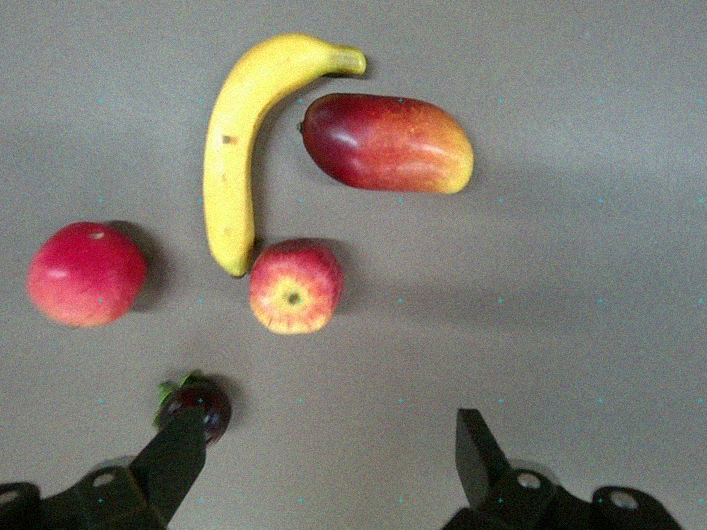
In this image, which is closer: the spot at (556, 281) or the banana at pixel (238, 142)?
the banana at pixel (238, 142)
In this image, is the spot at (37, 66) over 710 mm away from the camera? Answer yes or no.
no
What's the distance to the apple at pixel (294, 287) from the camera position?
297 mm
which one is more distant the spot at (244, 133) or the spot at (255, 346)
the spot at (255, 346)
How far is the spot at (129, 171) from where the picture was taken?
344 mm
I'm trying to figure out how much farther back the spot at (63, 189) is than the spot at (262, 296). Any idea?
51 mm
